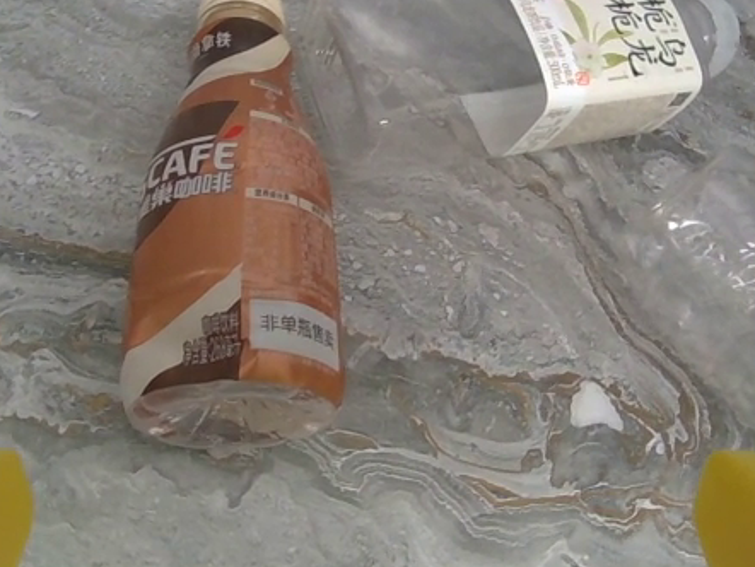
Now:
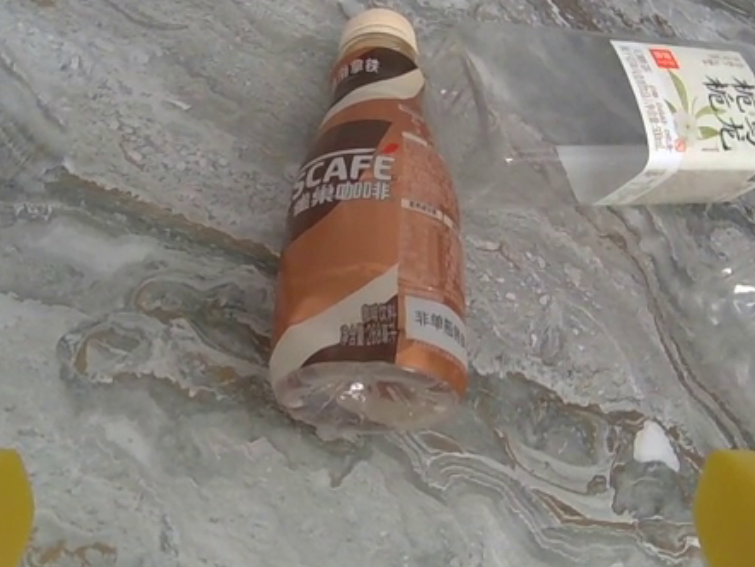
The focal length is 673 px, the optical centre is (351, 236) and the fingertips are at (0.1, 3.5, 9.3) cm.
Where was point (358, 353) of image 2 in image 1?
[201, 372]
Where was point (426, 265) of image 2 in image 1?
[275, 260]
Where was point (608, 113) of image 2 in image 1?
[518, 52]
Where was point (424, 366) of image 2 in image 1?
[276, 376]
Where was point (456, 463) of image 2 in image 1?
[371, 460]
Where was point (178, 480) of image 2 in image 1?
[53, 528]
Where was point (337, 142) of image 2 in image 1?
[179, 133]
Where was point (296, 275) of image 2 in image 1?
[139, 290]
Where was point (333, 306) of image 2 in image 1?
[173, 321]
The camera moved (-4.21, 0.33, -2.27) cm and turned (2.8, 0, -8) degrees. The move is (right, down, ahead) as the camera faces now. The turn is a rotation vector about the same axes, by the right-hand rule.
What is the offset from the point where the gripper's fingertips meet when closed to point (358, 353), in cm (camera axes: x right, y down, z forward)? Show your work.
In image 1: (201, 372)
Lens distortion: small
With the camera's turn undone = (201, 372) rotated by (-2.8, 0, 8) degrees = (179, 384)
Disparity in x = 179 − 358 = -179 px
Pixels from centre = 179 − 351 = -172 px
Depth = (focal length × move right − pixels from centre × move ahead) / disparity = (673 × (-4.21) − (-172) × (-2.27)) / (-179) = (-2833.33 − 390.44) / (-179) = -3223.77 / (-179) = 18.0 cm
Right of the camera = (x − centre x) × depth / focal length = (358 − 351) × 18.0 / 673 = 0.2 cm
Down from the camera = (y − centre y) × depth / focal length = (353 − 236) × 18.0 / 673 = 3.1 cm
From the fingertips = (right, down, depth) − fingertips = (0.2, 3.1, 18.0) − (0.1, 3.5, 9.3) = (0.1, -0.4, 8.7) cm
Between the fingers? no
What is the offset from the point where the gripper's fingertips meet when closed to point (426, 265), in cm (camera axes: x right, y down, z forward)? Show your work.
In image 1: (275, 260)
Lens distortion: small
With the camera's turn undone = (275, 260) rotated by (-2.8, 0, 8) degrees = (270, 282)
Disparity in x = 270 − 426 = -156 px
Pixels from centre = 270 − 351 = -81 px
Depth = (focal length × move right − pixels from centre × move ahead) / disparity = (673 × (-4.21) − (-81) × (-2.27)) / (-156) = (-2833.33 − 183.87) / (-156) = -3017.2 / (-156) = 19.3 cm
Right of the camera = (x − centre x) × depth / focal length = (426 − 351) × 19.3 / 673 = 2.2 cm
Down from the camera = (y − centre y) × depth / focal length = (265 − 236) × 19.3 / 673 = 0.8 cm
From the fingertips = (right, down, depth) − fingertips = (2.2, 0.8, 19.3) − (0.1, 3.5, 9.3) = (2.1, -2.7, 10.0) cm
Between the fingers? no
